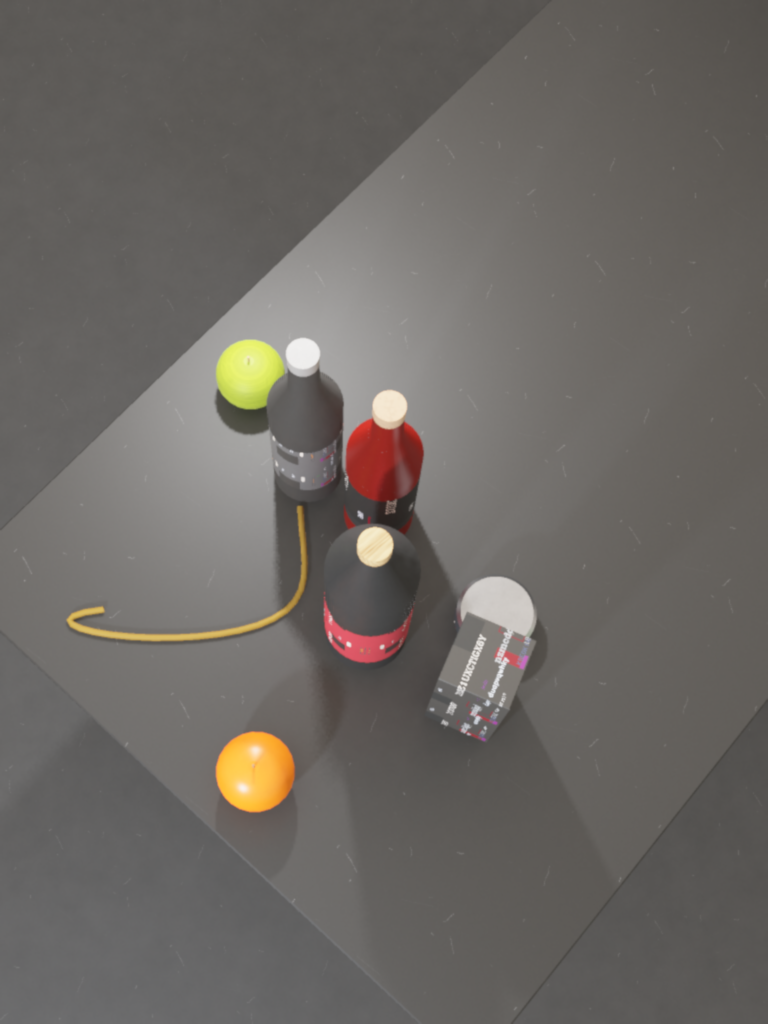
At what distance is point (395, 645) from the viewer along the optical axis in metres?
1.354

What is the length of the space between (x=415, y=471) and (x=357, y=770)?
0.327 meters

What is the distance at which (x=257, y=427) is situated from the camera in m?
1.504

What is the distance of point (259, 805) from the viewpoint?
1.321m

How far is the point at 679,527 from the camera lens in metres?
1.485

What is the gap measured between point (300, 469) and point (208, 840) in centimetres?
85.2

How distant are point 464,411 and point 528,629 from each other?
0.270 meters

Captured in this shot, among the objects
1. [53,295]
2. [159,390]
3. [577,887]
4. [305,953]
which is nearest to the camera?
[577,887]

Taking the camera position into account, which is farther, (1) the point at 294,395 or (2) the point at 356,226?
(2) the point at 356,226

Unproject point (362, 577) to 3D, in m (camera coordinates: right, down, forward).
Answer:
(-0.019, 0.057, 1.168)

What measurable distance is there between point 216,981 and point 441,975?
732 mm

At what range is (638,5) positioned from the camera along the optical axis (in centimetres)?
170.7

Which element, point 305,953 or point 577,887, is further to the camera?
point 305,953

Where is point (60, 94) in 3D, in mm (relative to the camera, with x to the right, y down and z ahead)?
(-585, -755, 2422)

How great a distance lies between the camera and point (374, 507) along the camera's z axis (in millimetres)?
1343

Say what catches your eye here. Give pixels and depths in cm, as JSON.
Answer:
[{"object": "bottle", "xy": [369, 595], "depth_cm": 118.1}]

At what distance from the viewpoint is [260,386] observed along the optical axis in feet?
4.774

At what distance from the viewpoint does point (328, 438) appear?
1.320 meters
